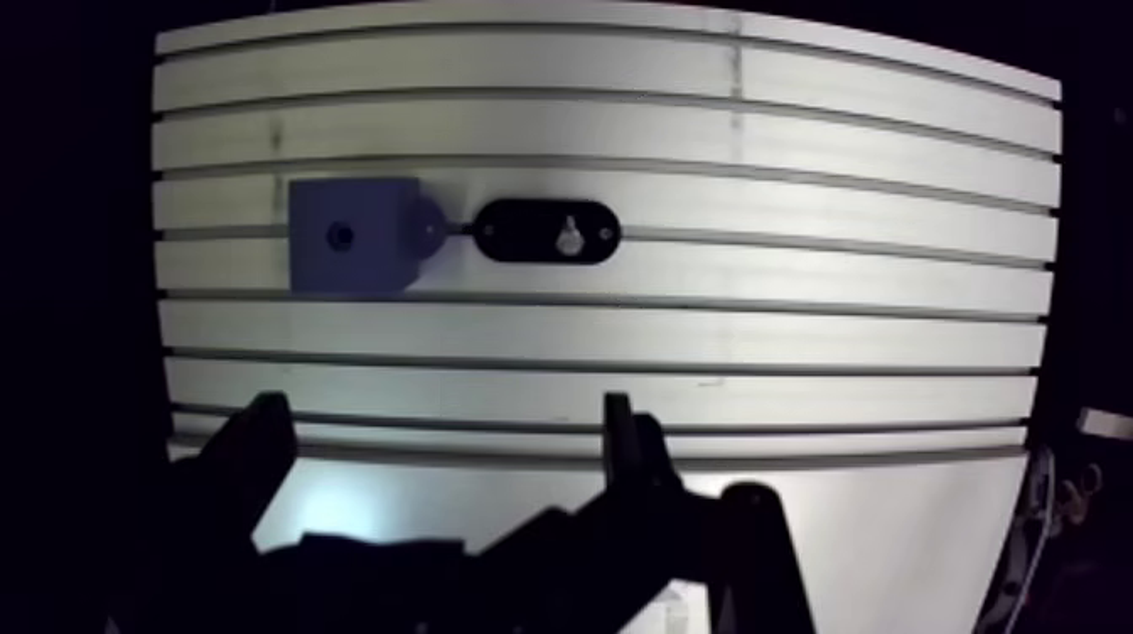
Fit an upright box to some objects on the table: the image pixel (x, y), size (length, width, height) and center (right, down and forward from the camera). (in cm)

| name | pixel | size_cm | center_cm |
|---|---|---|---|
| purple plastic block | [349, 236] | [9.4, 7.5, 7.2] | [-13.4, -5.8, 42.9] |
| black oval plate | [504, 230] | [10.2, 4.4, 2.3] | [-1.3, -6.0, 45.5] |

